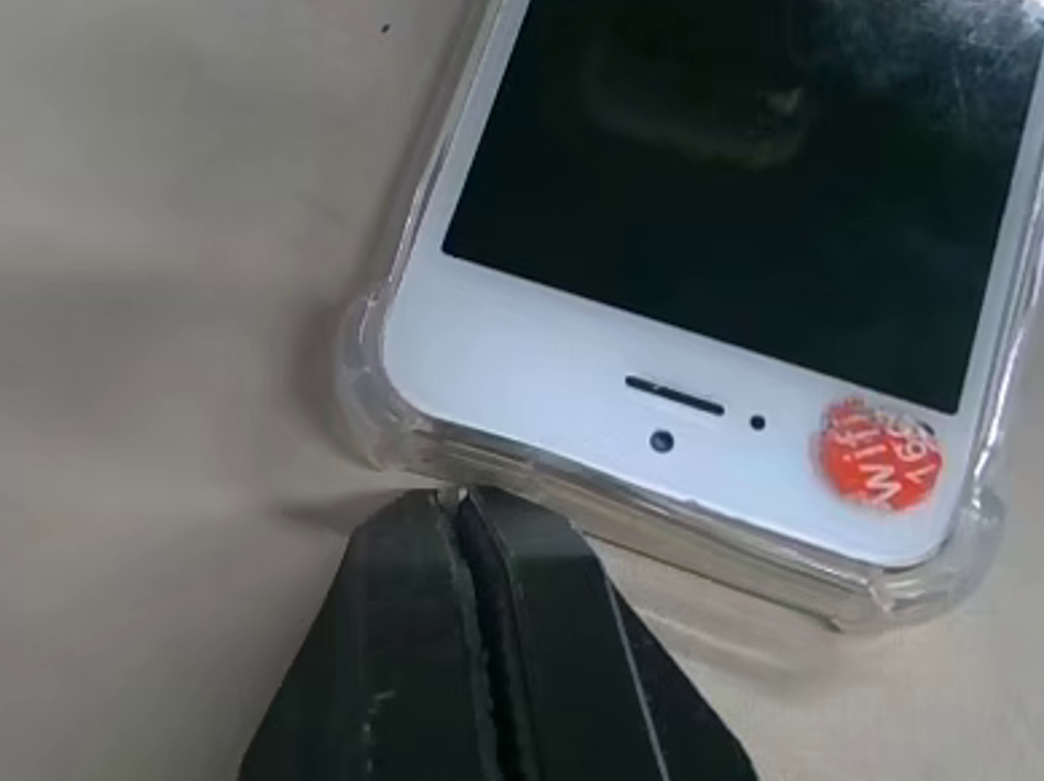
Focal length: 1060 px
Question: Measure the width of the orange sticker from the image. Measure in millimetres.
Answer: 11 millimetres

